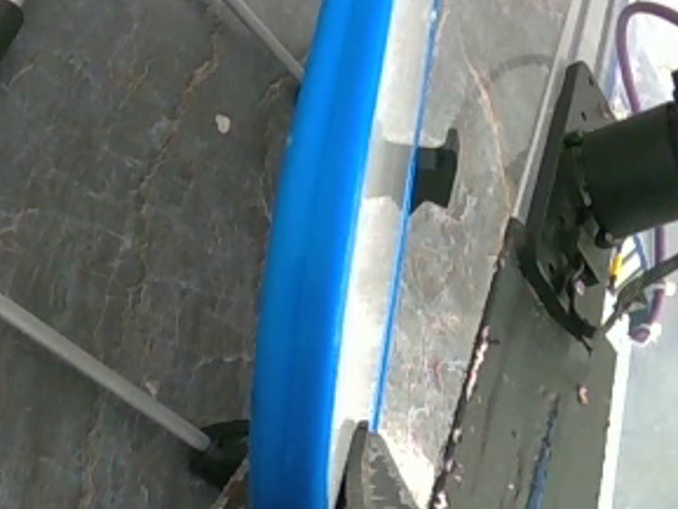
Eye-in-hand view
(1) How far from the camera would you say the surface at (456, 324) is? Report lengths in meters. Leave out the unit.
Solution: 0.389
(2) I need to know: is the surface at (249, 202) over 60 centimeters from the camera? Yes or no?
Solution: no
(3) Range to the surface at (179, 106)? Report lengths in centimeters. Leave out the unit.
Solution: 29.2
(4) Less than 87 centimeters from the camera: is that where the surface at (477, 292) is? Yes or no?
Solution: yes
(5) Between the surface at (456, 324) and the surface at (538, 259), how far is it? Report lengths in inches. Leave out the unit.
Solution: 3.3
